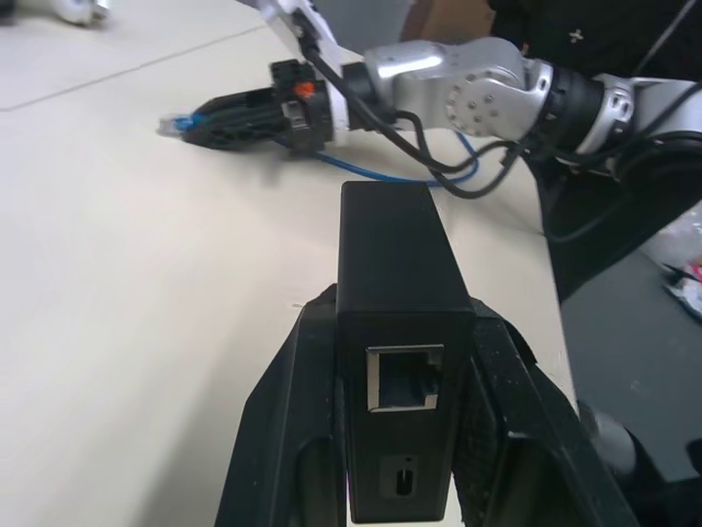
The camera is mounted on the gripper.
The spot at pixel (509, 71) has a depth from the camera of 29cm.
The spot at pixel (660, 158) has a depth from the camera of 30cm.
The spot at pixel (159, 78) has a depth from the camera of 36cm.
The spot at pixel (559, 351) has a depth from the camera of 28cm.
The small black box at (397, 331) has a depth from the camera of 7cm.
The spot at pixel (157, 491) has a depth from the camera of 15cm.
